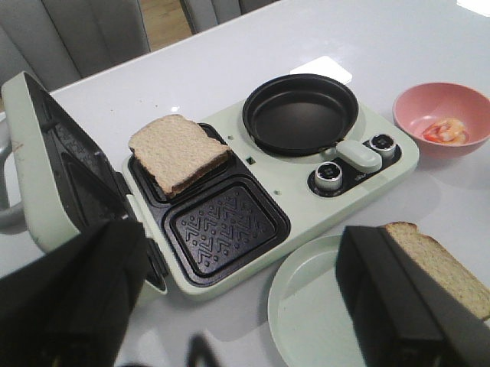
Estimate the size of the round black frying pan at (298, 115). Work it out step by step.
Physical size ≈ 16.4 cm
Edges: (243, 115), (357, 115)
Size in the image = 357 − 243 = 114 px
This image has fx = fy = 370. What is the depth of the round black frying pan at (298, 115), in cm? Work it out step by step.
Depth = focal length × physical size ÷ size in the image = 370 × 16.4 ÷ 114 = 53.2 cm
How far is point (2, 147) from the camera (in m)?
0.357
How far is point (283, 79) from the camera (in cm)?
59.7
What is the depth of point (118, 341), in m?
0.089
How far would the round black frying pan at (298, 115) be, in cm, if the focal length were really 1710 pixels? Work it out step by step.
Depth = focal length × physical size ÷ size in the image = 1710 × 16.4 ÷ 114 = 246.0 cm
